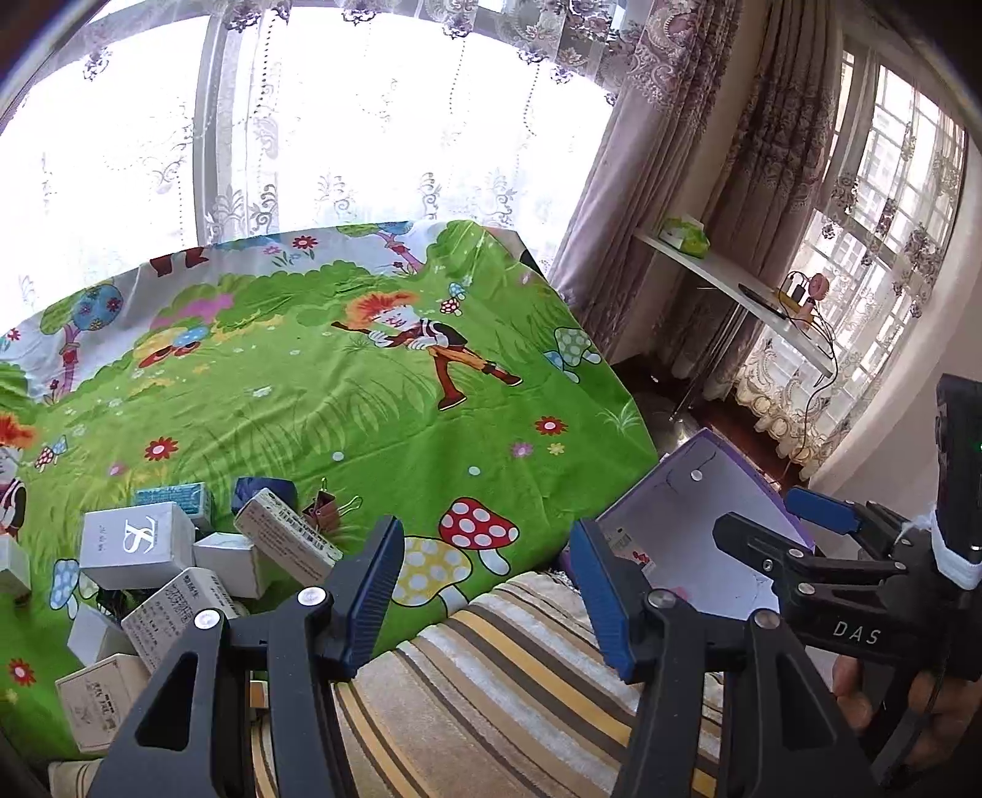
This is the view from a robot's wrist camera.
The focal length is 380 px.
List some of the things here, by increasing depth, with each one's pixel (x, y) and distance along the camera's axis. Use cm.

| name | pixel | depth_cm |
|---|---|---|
| striped cushion | [514, 693] | 14.9 |
| white small box | [237, 561] | 18.4 |
| white small box | [278, 531] | 20.0 |
| teal small box | [195, 499] | 22.0 |
| green tissue pack | [686, 234] | 84.5 |
| white folding table | [722, 273] | 88.0 |

